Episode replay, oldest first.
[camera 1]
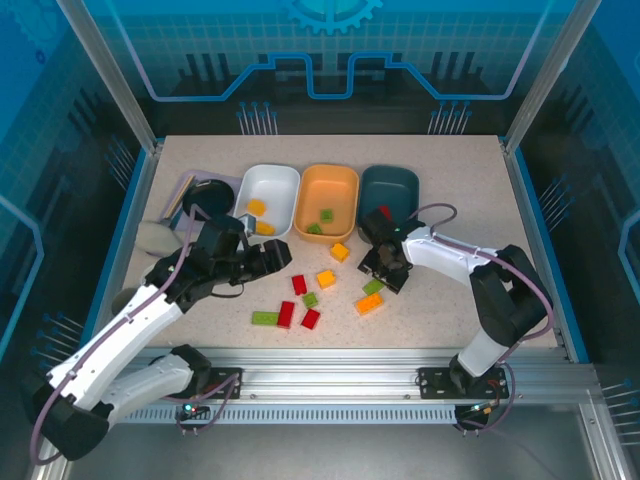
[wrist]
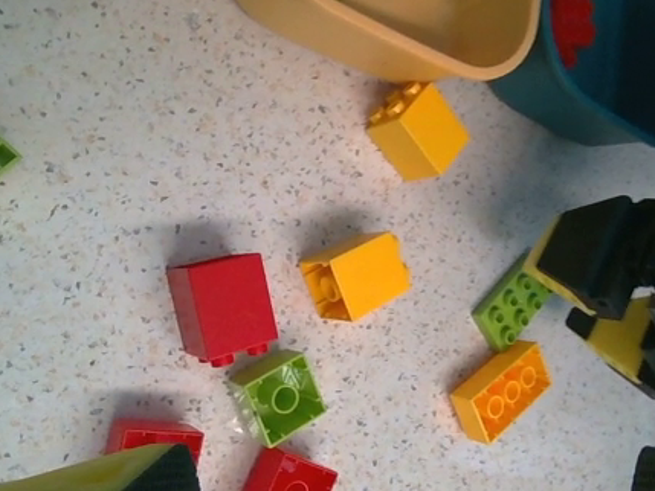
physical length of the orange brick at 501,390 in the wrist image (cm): 7
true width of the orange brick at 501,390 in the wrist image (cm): 4
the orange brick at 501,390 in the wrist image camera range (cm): 35
